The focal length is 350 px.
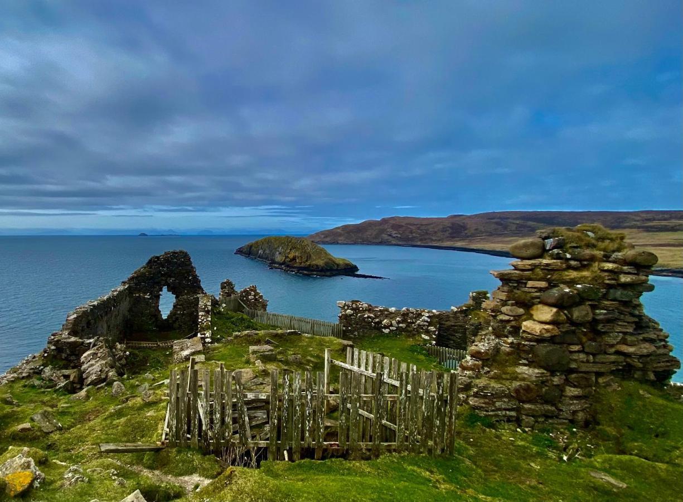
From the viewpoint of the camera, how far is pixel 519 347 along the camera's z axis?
1100 centimetres

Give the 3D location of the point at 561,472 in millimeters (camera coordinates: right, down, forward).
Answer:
(5062, 5094, 8016)

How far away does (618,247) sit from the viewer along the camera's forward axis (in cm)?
1144

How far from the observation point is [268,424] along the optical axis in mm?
8078

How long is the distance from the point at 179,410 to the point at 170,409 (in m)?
0.17

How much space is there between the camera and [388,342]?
2228cm

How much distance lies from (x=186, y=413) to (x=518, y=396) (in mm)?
9081

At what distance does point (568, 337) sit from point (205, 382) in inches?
404

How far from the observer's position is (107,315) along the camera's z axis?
64.2 feet

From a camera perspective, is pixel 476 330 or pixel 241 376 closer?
pixel 241 376

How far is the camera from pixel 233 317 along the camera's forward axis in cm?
2395

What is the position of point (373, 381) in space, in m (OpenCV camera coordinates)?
(0.76, 3.07, 8.19)

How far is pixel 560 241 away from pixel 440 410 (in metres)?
7.31

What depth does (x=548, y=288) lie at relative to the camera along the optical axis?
11.1 meters

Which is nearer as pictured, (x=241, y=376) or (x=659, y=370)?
(x=241, y=376)

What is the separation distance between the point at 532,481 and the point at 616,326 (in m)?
5.77

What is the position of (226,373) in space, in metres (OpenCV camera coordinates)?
(-2.47, 2.62, 7.45)

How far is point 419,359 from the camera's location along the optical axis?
63.6 feet

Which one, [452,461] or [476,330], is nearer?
[452,461]

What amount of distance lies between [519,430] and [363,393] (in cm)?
495

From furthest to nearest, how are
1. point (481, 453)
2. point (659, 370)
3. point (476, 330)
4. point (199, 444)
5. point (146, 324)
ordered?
1. point (146, 324)
2. point (476, 330)
3. point (659, 370)
4. point (481, 453)
5. point (199, 444)

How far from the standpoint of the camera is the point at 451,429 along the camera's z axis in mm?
8164

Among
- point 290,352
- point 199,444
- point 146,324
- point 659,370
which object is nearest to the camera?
point 199,444
